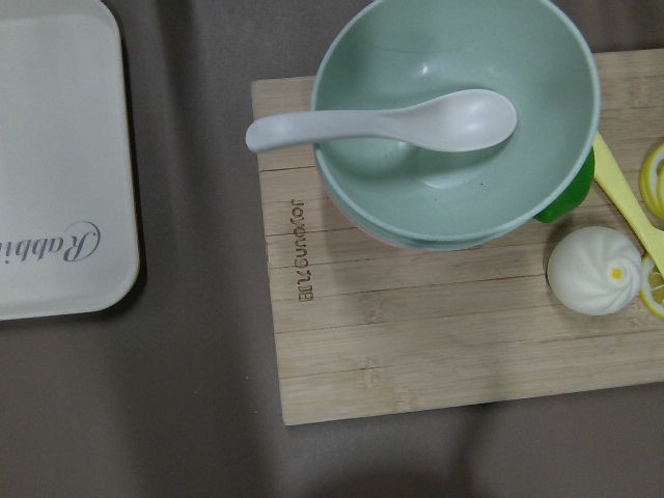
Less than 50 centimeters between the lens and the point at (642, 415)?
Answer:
yes
